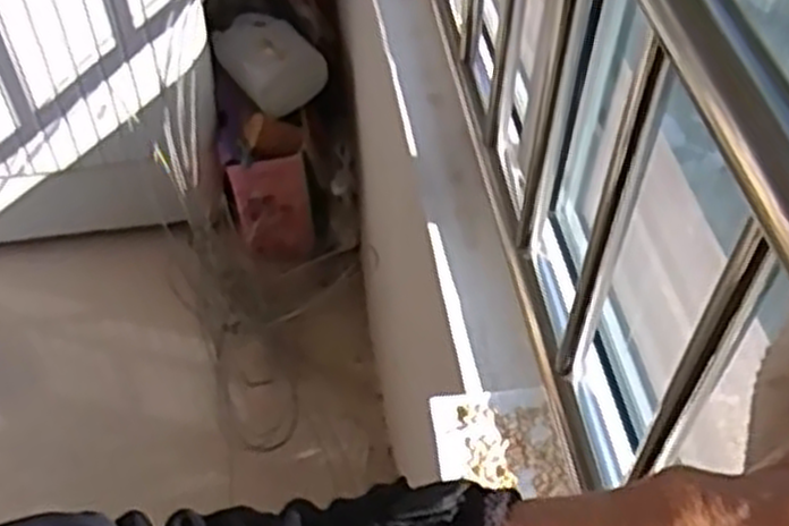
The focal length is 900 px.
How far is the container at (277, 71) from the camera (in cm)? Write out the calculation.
Edges: (233, 19), (309, 102)
True span ~ 22.0 cm
Apparent span = sqrt((309 - 233)**2 + (102 - 19)**2) = 113 px
Depth = focal length * true span / apparent span = 900 * 22.0 / 113 = 175.2 cm
